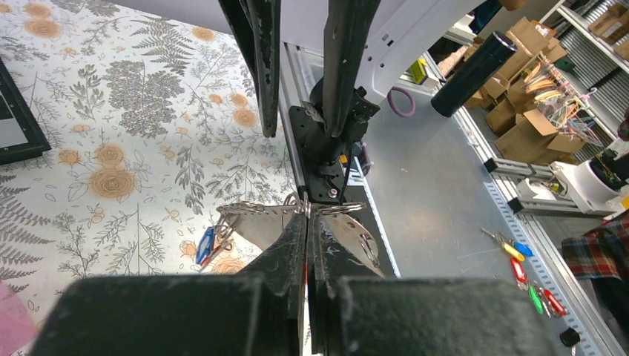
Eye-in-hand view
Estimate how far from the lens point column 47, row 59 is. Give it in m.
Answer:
roughly 0.423 meters
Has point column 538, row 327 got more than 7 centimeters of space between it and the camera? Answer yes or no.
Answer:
no
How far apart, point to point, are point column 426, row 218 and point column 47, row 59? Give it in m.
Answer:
roughly 0.615 meters
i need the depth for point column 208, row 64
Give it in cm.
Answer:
roughly 55.2 centimeters
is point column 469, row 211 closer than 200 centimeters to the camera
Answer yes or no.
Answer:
yes
